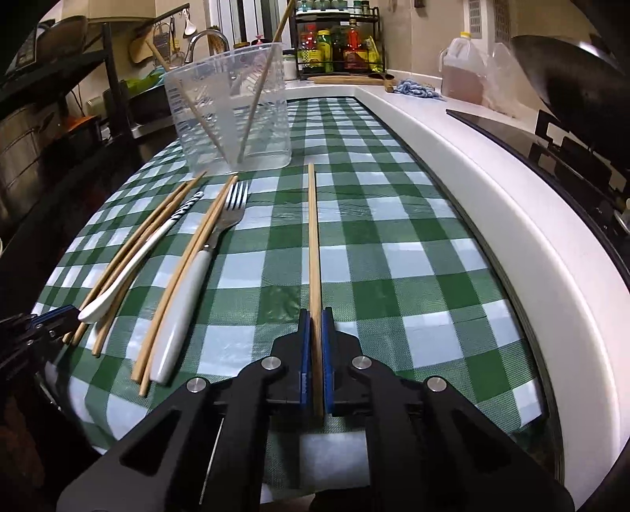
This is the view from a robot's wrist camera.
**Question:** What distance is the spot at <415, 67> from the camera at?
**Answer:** It's roughly 599 mm from the lens.

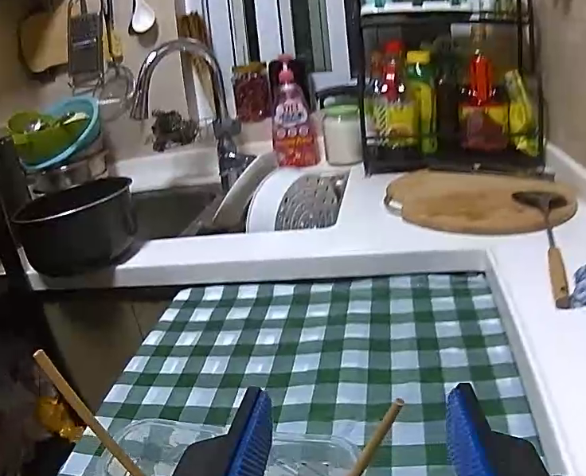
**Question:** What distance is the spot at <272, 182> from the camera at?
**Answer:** It's roughly 906 mm from the lens.

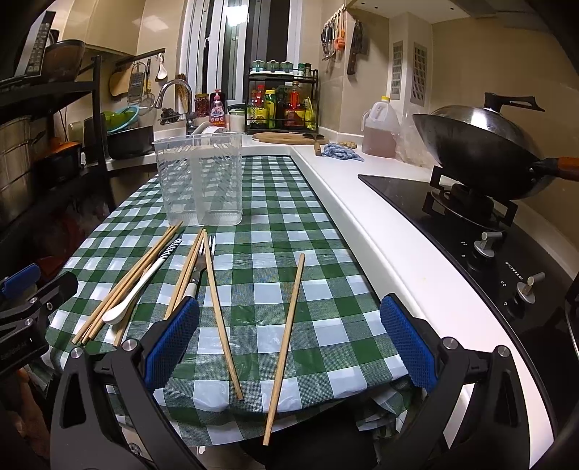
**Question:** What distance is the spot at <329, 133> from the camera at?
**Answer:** It's roughly 975 mm from the lens.

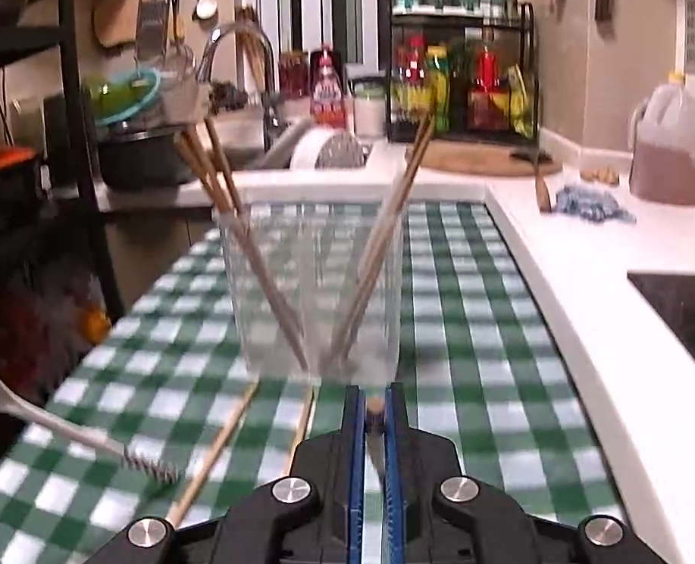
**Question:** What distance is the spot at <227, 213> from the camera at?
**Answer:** It's roughly 359 mm from the lens.

